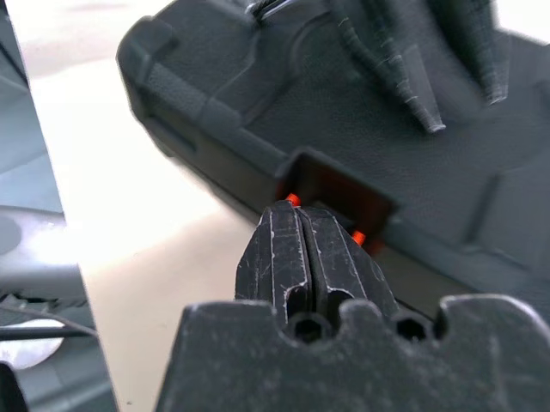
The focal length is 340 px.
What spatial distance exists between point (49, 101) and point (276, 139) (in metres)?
0.18

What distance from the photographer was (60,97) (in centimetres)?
21.5

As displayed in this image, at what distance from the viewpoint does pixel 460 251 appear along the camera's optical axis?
10.0 centimetres

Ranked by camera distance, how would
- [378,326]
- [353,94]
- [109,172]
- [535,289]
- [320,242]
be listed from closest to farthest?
[378,326], [320,242], [535,289], [353,94], [109,172]

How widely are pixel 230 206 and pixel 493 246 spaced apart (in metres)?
0.11

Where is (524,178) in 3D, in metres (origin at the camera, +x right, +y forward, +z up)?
(0.085, 0.113, 0.009)

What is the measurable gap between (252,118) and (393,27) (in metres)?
0.06

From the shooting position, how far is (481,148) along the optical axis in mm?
120

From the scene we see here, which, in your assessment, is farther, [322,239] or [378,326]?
[322,239]

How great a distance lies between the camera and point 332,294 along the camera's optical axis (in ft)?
0.20

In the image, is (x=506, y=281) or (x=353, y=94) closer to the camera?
(x=506, y=281)

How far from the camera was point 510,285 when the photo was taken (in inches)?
3.79

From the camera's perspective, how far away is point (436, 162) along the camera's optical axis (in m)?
0.11

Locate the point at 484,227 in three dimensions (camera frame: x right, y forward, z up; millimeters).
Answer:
(65, 103, -7)

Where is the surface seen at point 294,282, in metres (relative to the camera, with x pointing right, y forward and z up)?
(0.004, 0.062, -0.014)

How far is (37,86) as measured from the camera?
0.22 meters

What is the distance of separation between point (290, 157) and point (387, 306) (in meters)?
0.07

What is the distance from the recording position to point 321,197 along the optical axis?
0.12 metres

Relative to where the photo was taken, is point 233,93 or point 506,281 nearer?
point 506,281

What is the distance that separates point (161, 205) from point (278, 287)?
0.427 feet

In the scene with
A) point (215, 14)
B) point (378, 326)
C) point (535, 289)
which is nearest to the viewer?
point (378, 326)

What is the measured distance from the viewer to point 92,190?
0.598 ft

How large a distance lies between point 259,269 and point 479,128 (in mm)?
109
